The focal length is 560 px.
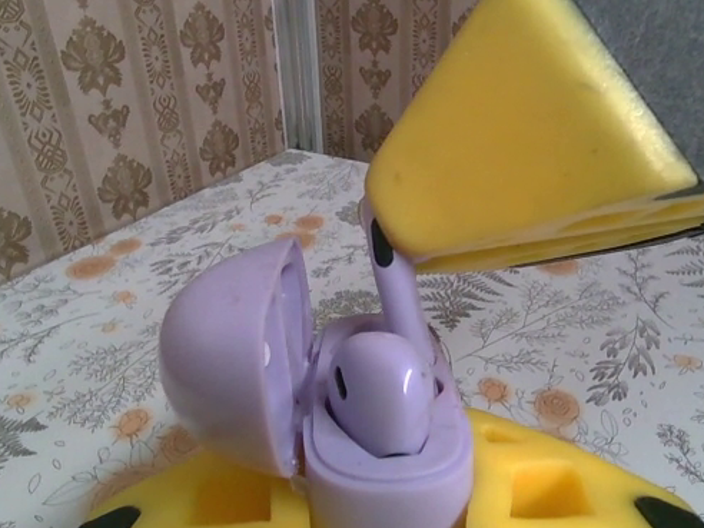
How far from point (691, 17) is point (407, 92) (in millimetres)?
676

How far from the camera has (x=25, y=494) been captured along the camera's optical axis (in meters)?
0.303

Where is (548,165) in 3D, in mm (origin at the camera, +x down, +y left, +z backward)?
(-12, -23, -65)

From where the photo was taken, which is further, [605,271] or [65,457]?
[605,271]

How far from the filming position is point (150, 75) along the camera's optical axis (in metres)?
0.598

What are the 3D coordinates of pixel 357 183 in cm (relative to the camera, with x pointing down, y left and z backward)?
(-9.4, -0.6, -65.0)

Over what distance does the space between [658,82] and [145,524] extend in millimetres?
75

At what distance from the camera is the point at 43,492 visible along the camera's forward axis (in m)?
0.303

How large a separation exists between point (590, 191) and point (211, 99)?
0.674 metres

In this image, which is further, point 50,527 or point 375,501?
point 50,527

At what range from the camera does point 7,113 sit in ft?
1.606

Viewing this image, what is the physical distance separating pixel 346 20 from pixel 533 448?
72.2 cm

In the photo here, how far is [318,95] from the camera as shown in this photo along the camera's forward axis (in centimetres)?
77.9

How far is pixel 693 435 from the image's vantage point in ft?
1.026

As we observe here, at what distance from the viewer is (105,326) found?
0.427 metres

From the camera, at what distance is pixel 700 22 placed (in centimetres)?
6.0

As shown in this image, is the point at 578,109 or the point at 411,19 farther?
the point at 411,19

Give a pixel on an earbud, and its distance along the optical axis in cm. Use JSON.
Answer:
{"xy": [378, 385], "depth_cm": 6.3}
